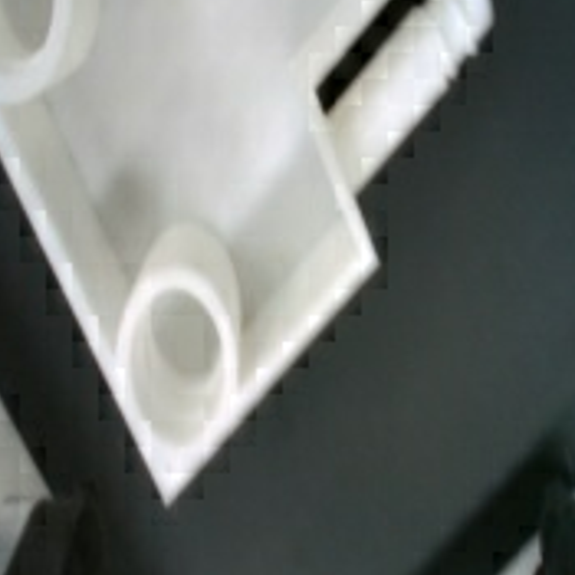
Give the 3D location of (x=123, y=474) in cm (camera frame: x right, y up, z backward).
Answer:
(-5.6, -3.6, -18.0)

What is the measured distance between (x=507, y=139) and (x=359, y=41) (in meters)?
0.05

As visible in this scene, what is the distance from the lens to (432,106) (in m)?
0.16

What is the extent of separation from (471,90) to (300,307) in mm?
68

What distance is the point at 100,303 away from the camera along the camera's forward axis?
144 millimetres

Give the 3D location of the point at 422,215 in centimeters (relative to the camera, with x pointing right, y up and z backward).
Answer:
(4.4, 1.3, -16.9)

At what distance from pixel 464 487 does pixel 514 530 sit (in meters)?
0.02

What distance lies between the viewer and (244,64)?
0.510 feet

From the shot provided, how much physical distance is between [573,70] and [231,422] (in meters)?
0.12

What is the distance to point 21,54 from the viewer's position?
148 mm

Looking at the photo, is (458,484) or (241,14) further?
(458,484)

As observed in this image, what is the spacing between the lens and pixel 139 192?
161 millimetres

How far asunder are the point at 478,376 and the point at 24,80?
148 millimetres

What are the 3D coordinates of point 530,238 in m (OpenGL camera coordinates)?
(0.080, 0.009, -0.171)

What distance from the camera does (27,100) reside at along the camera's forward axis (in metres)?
0.13

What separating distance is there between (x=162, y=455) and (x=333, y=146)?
0.07 metres

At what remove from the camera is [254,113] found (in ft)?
0.52

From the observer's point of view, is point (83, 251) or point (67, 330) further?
point (67, 330)

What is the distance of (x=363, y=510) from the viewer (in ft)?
0.61

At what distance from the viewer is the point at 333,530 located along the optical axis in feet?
0.62

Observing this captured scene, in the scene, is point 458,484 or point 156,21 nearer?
point 156,21
